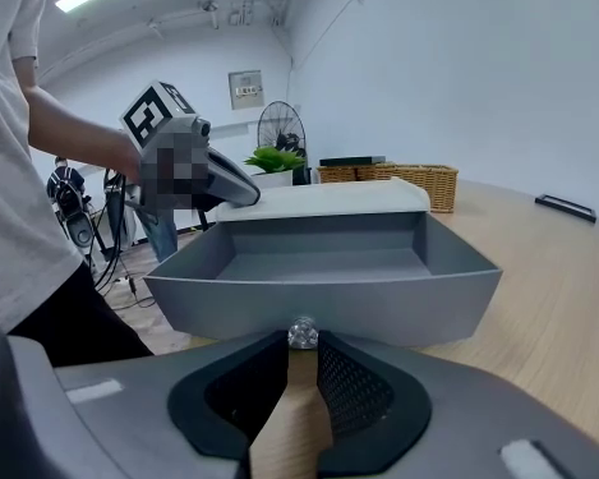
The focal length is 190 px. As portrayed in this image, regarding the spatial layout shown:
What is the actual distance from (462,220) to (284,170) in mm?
389

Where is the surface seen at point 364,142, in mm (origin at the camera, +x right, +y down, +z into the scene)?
(496, -747, 1345)

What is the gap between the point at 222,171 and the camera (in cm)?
22.0

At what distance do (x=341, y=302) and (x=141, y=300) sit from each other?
1.937m

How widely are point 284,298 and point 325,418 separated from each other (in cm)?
7.5

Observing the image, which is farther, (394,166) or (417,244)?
(394,166)

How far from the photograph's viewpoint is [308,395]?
0.099 meters

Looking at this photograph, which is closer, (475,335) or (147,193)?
(475,335)

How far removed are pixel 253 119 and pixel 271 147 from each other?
2.631 metres

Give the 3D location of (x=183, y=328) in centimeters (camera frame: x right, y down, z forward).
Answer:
(-9.8, 7.5, 14.0)

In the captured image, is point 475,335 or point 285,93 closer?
point 475,335

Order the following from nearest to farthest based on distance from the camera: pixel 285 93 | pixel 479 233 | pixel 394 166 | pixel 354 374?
pixel 354 374
pixel 479 233
pixel 394 166
pixel 285 93

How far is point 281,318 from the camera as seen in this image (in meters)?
0.121

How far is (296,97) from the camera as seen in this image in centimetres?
234.1

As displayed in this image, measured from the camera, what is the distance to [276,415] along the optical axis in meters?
0.089

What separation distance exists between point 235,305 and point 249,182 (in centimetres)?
17.7

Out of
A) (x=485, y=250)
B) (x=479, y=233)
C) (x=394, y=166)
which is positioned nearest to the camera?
(x=485, y=250)

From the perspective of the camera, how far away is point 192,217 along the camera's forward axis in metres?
2.800

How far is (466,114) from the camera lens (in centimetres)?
57.7

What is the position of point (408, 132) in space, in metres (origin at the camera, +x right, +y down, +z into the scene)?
(0.623, -0.623, 0.939)

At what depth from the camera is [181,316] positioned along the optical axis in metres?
0.135

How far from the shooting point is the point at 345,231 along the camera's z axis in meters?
0.219

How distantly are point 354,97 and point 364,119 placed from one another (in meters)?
0.224
